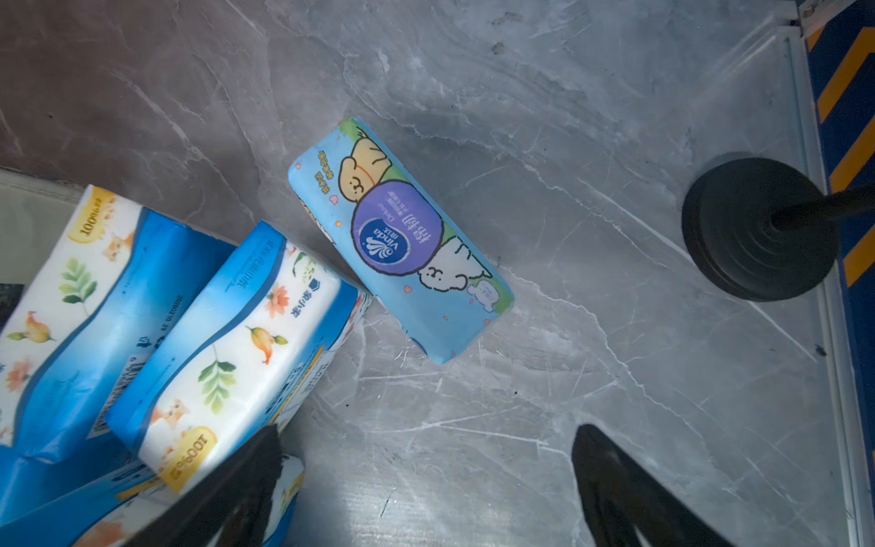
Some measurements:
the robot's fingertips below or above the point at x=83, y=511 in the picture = above
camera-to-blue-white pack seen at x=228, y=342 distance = 6.7 inches
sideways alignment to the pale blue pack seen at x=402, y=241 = left: 0.6 inches
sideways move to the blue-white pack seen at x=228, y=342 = left: 4.4 inches
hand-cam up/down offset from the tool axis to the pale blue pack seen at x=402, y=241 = up: 1.0 inches
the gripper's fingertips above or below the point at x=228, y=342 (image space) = below
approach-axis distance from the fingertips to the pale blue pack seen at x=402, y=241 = 3.6 inches
